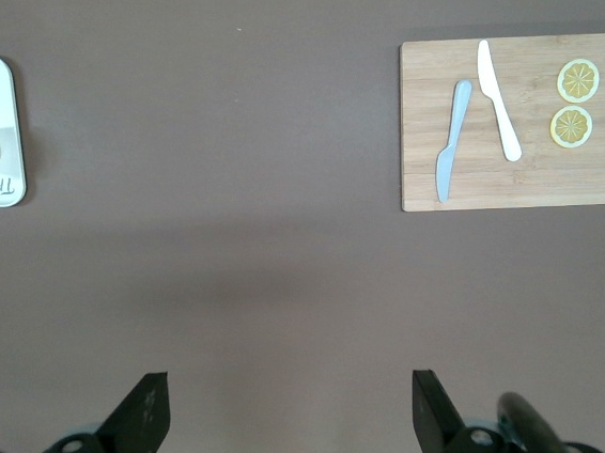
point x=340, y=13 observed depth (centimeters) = 58
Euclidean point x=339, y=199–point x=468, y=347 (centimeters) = 31
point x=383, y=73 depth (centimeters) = 59
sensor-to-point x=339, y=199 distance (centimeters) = 62
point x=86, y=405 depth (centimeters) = 69
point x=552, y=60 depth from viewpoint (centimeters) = 56
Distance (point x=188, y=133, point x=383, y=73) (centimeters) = 29
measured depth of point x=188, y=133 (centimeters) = 61
